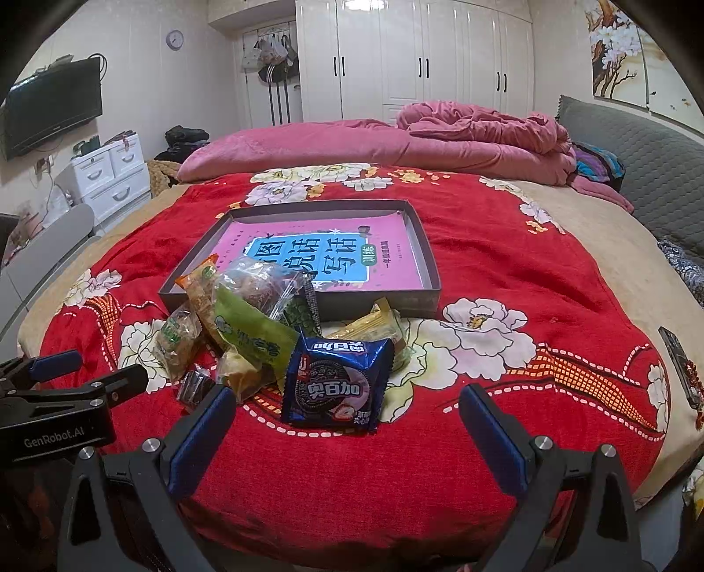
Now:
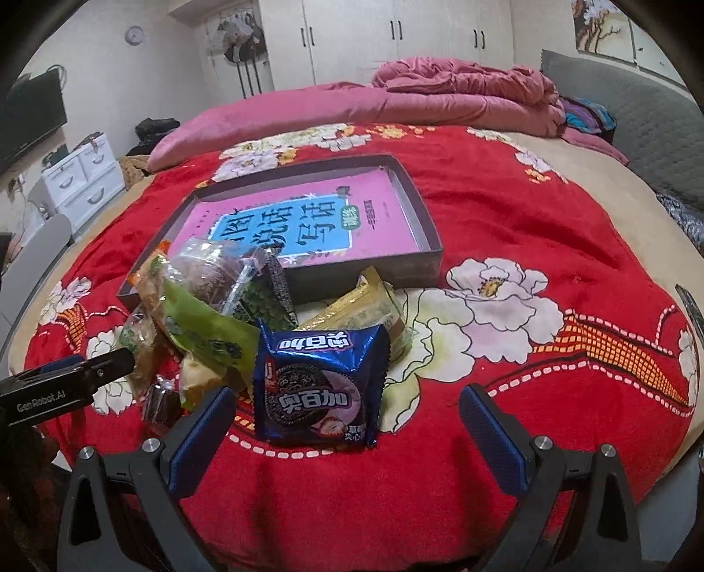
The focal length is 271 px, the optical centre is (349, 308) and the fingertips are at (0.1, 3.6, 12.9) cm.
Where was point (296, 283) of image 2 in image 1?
[321, 304]
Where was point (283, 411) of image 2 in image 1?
[309, 396]
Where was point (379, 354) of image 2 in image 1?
[386, 362]
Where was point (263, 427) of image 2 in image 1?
[288, 411]
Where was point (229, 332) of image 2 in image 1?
[272, 334]
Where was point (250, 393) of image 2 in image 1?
[280, 384]
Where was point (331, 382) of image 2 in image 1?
[349, 376]
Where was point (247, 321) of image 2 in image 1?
[289, 327]
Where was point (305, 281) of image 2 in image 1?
[328, 304]
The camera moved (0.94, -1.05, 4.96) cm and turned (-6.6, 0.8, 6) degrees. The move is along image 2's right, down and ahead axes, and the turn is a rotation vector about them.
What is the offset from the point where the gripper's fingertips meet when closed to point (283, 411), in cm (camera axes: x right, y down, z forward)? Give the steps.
In image 1: (309, 396)
Lens distortion: small
Without the rotation = (309, 396) rotated by (6.6, -0.8, -6) degrees = (314, 367)
Disparity in y = 367 - 411 = -44 px
Pixels from centre = 367 - 308 = 59 px
Depth = (focal length * move down - pixels from centre * move ahead) / disparity = (271 * (-1.05) - 59 * 4.96) / (-44) = (-284.55 - 292.64) / (-44) = -577.19 / (-44) = 13.1 cm
Right of the camera ~ -3.4 cm
Down from the camera ~ 5.4 cm
Offset = (right, down, depth) - fingertips = (-3.4, 5.4, 13.1) - (0.1, 3.6, 12.9) = (-3.5, 1.8, 0.2) cm
Between the fingers? maybe
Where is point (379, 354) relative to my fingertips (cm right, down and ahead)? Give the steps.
In image 1: (386, 362)
Lens distortion: small
Without the rotation = (386, 362) rotated by (6.6, -0.8, -6) degrees = (385, 326)
Disparity in y = 326 - 354 = -28 px
Pixels from centre = 326 - 308 = 18 px
Depth = (focal length * move down - pixels from centre * move ahead) / disparity = (271 * (-1.05) - 18 * 4.96) / (-28) = (-284.55 - 89.28) / (-28) = -373.83 / (-28) = 13.4 cm
Right of the camera = (x - centre x) * depth / focal length = (379 - 349) * 13.4 / 271 = 1.5 cm
Down from the camera = (y - centre y) * depth / focal length = (354 - 308) * 13.4 / 271 = 2.3 cm
Offset = (right, down, depth) - fingertips = (1.5, 2.3, 13.4) - (0.1, 3.6, 12.9) = (1.4, -1.3, 0.5) cm
Between the fingers? maybe
